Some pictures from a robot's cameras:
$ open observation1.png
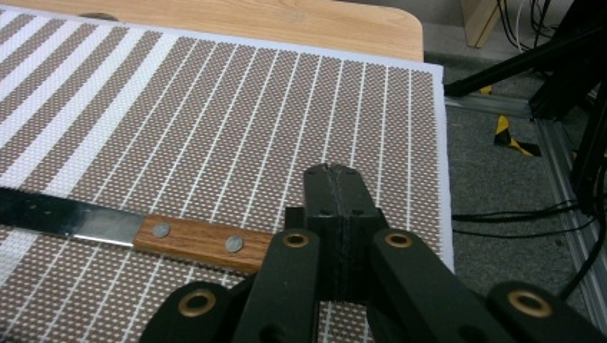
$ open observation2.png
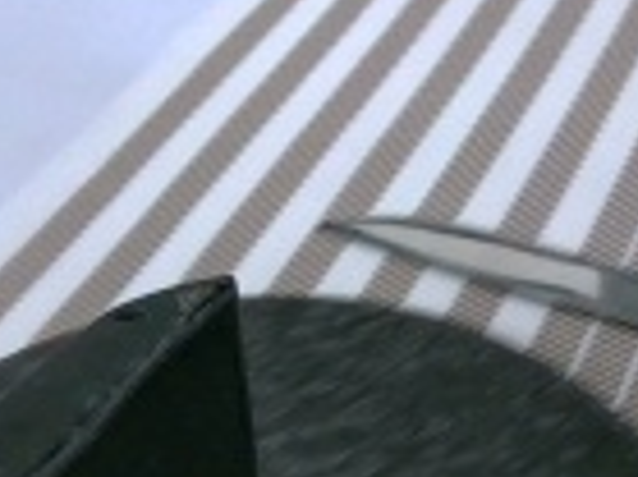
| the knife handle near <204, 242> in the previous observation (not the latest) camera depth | 110 mm |
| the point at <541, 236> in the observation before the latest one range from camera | 786 mm |
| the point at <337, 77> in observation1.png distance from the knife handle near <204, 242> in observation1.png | 111 mm |
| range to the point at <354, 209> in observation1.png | 78 mm |
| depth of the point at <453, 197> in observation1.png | 849 mm |
